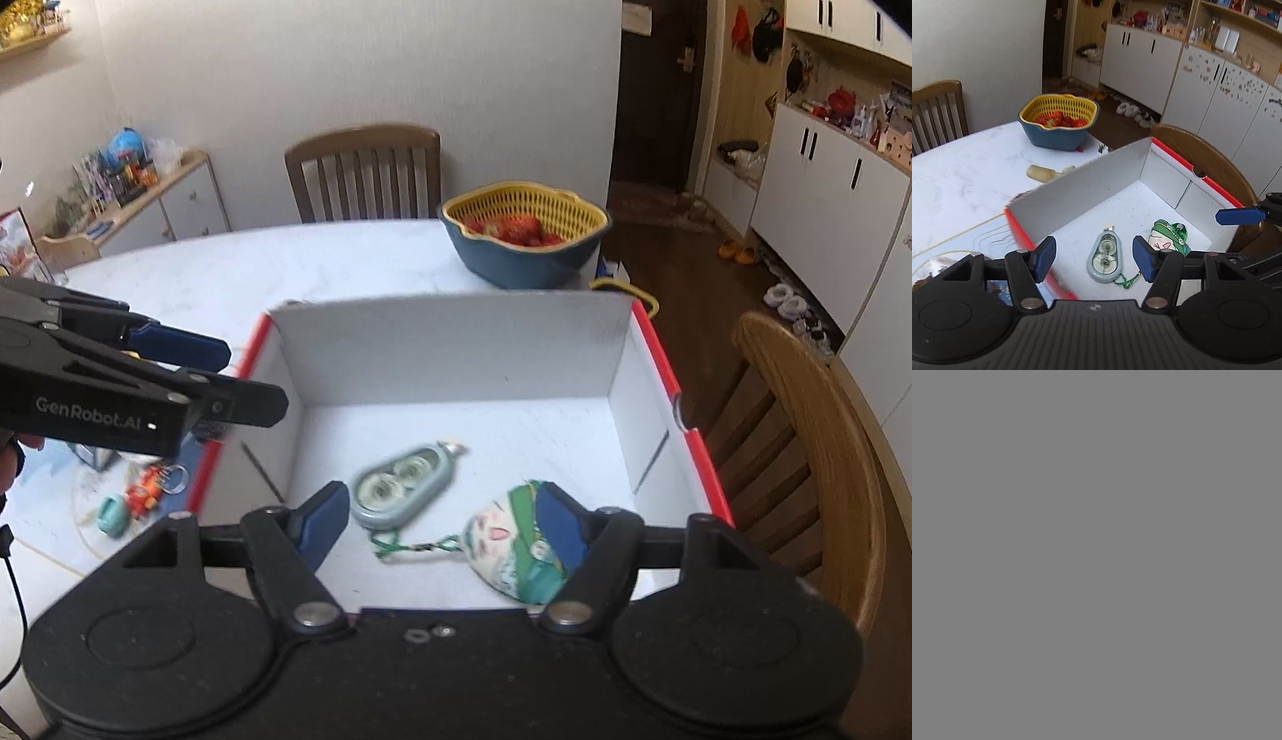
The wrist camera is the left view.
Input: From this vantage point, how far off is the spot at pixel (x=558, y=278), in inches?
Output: about 18.4 in
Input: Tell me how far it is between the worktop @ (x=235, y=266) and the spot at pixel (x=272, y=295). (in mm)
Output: about 134 mm
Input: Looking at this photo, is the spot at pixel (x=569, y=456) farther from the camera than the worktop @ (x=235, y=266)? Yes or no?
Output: no
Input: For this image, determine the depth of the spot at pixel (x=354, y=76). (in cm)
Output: about 101.2 cm
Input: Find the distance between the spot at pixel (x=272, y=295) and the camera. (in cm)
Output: about 51.6 cm
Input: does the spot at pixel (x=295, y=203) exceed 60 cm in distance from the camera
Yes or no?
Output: yes
